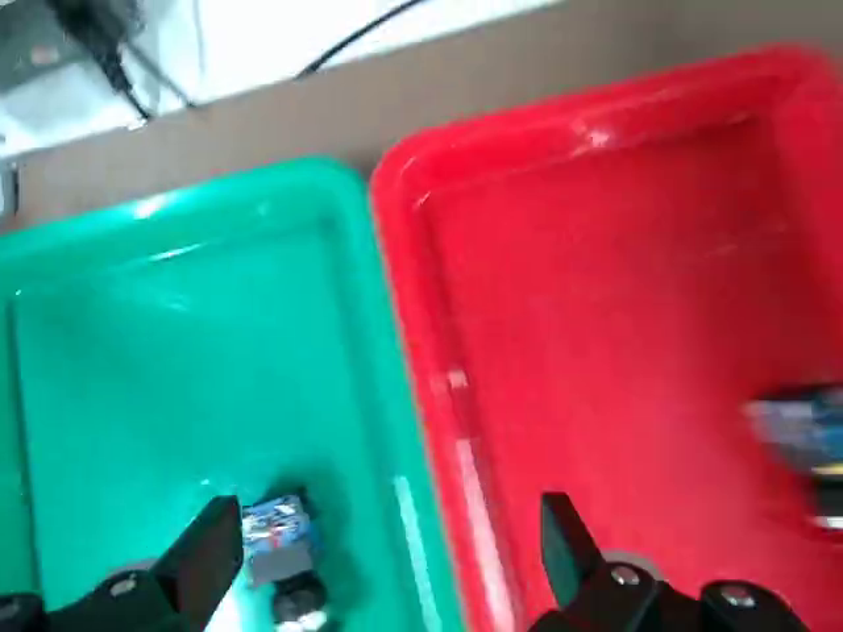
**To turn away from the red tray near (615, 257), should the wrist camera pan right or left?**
left

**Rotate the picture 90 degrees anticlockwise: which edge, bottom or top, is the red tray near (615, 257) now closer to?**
top

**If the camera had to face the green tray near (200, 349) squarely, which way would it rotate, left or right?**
left

